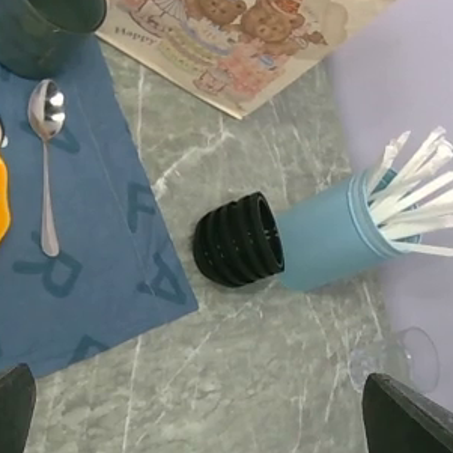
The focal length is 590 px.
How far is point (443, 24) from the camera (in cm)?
80.9
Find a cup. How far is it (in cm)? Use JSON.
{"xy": [62, 8], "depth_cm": 55.9}
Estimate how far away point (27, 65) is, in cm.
54.3
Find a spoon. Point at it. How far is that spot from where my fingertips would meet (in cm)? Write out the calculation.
Where the fingertips would meet: at (195, 382), depth: about 14.9 cm
Spoon: at (45, 109), depth: about 54.8 cm
Forward = object depth - fingertip depth = 54.8 - 14.9 = 39.9 cm
Right of the fingertips: about -15.6 cm
Down from the fingertips: about -20.8 cm
Straight-line distance = sqrt(forward^2 + right^2 + down^2) = sqrt(39.9^2 + (-15.6)^2 + (-20.8)^2) = 47.6 cm
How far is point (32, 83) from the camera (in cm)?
56.3
